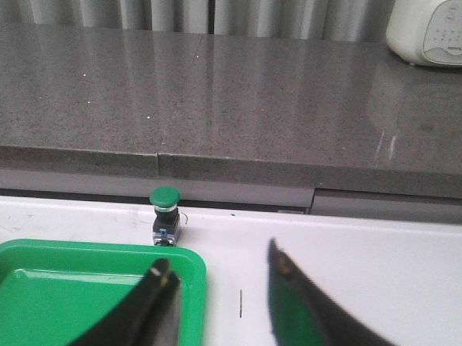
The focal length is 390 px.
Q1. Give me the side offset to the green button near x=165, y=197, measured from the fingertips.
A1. left: 6.7 cm

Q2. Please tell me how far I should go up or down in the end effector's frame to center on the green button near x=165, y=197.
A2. down: 12.0 cm

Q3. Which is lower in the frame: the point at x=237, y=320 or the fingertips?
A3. the point at x=237, y=320

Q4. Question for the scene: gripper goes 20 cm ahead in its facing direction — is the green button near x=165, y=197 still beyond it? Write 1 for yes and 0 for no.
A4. 1

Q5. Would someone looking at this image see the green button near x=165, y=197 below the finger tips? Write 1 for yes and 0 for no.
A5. 0

